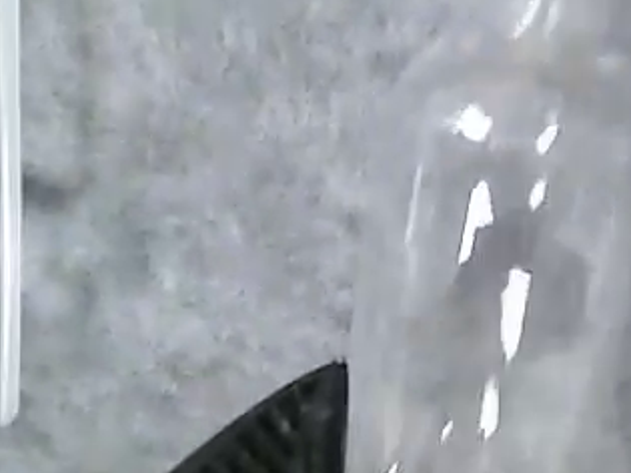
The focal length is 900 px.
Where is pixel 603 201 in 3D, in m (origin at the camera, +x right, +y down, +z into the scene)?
(0.049, -0.006, 0.150)

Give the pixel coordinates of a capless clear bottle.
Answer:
(487, 373)

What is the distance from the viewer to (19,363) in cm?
17.5

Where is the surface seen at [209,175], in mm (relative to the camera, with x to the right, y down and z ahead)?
(-18, -10, 159)

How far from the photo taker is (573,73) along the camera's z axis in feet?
0.472

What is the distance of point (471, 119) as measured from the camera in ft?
0.489

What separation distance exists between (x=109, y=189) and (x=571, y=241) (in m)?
0.080

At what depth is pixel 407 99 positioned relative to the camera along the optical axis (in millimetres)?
150

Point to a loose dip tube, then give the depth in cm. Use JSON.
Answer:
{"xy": [9, 115], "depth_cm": 16.1}

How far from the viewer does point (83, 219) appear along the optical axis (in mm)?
164

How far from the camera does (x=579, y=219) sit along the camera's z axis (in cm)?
15.1

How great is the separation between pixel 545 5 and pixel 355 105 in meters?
0.035

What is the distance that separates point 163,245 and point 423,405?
0.181ft

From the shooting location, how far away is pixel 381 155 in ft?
0.503

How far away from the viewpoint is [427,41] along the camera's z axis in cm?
14.6

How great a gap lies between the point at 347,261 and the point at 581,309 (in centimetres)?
4.3
